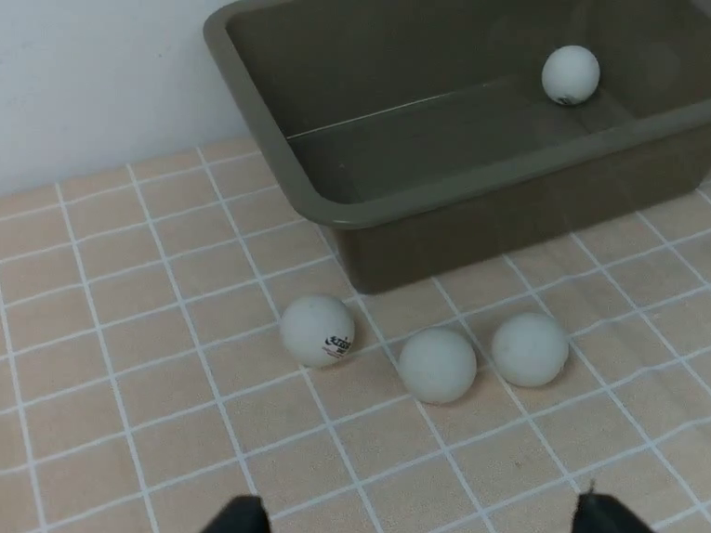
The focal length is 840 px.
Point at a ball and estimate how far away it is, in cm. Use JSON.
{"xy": [532, 349], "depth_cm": 42.5}
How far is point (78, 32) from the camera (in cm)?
51.4
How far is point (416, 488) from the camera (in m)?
0.41
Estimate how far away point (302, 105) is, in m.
0.58
